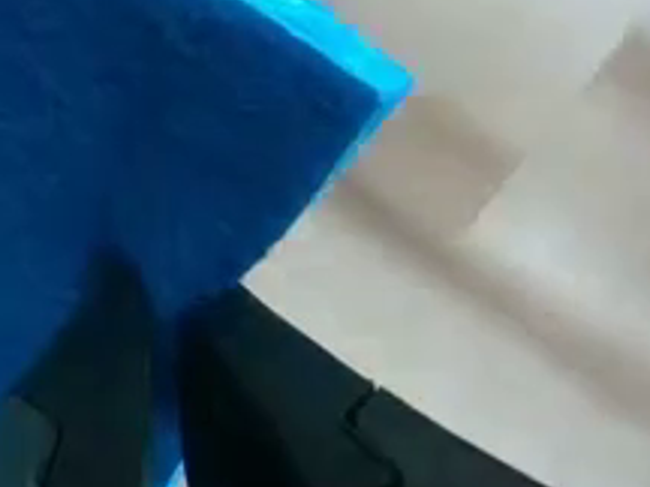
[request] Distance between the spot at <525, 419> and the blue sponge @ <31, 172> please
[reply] The segment joining the spot at <525, 419> and the blue sponge @ <31, 172> has a length of 114 mm.
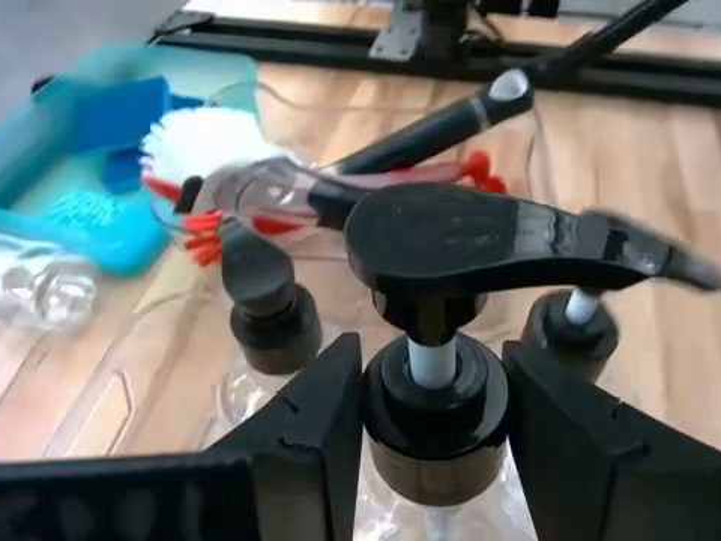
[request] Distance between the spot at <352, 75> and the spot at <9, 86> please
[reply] The segment joining the spot at <352, 75> and the spot at <9, 86> has a length of 2306 mm.
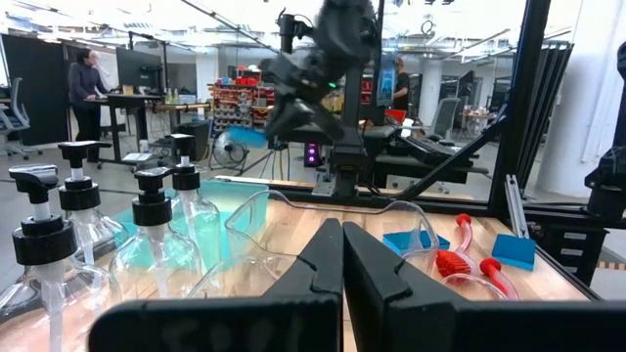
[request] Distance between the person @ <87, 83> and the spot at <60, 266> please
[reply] The segment joining the person @ <87, 83> and the spot at <60, 266> has a length of 4546 mm.
